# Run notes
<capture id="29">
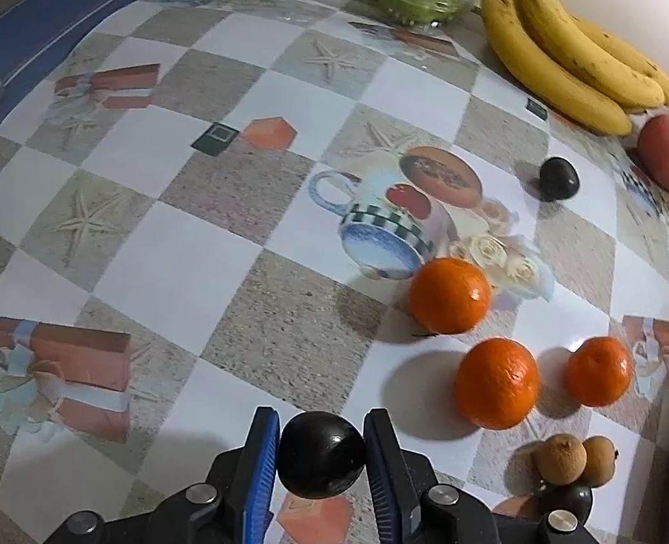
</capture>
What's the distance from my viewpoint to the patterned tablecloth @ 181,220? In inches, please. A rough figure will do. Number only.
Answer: 8
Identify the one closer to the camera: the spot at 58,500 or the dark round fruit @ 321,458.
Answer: dark round fruit @ 321,458
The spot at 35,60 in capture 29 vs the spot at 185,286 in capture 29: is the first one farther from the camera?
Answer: yes
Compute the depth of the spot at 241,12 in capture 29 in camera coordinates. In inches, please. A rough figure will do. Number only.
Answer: 11
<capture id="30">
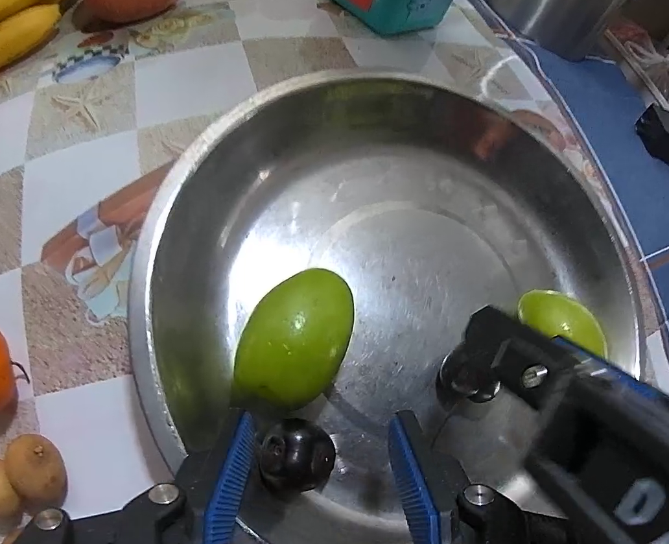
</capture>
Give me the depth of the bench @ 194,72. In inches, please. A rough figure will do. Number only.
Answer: 8
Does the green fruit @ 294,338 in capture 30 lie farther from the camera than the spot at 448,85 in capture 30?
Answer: no
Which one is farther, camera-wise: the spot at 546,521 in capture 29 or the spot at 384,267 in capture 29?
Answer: spot at 384,267 in capture 29
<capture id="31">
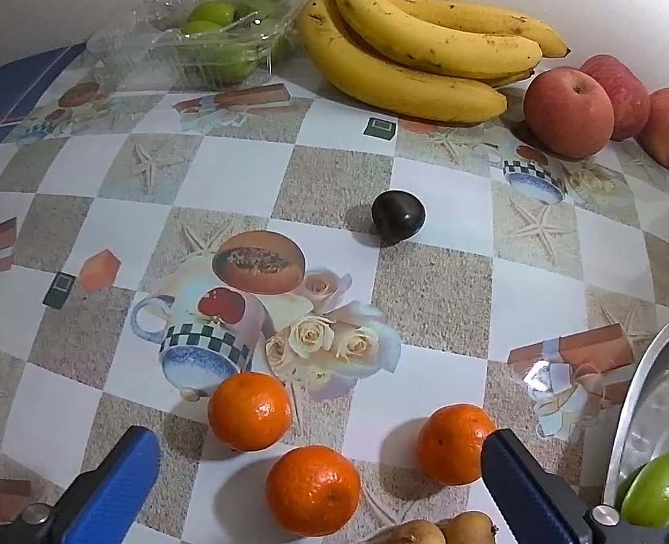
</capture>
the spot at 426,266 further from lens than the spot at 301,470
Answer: yes
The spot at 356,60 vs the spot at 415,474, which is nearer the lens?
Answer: spot at 415,474
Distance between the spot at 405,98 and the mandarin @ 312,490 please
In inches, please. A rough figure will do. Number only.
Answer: 10
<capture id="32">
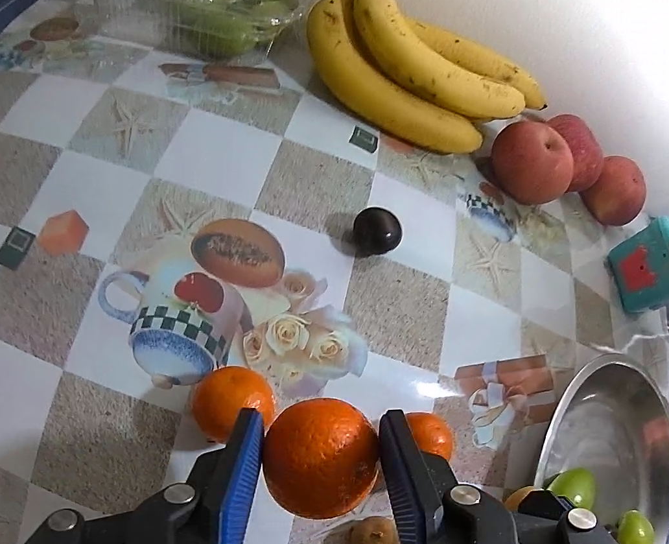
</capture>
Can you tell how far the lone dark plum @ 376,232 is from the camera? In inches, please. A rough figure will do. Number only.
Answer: 9
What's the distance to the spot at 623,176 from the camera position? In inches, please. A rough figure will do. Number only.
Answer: 13
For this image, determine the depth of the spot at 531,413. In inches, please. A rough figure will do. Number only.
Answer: 10
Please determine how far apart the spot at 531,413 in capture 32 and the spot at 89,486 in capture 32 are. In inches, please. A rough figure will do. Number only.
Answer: 11
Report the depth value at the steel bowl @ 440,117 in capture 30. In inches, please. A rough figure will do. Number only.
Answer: 8
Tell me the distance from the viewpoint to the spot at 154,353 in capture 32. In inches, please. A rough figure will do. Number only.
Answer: 7
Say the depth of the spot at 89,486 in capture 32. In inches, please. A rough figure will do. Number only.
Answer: 6
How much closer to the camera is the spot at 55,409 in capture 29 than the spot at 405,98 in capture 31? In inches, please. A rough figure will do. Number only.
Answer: 5
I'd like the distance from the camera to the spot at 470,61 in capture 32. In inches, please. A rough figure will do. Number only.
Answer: 12
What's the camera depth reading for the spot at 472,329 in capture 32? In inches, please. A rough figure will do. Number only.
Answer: 10
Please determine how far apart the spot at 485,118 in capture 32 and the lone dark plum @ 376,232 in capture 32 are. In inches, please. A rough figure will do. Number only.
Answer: 6
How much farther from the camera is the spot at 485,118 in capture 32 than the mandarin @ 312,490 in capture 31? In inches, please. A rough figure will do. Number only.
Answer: 6
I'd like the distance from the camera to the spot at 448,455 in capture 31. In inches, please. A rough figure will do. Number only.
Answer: 6
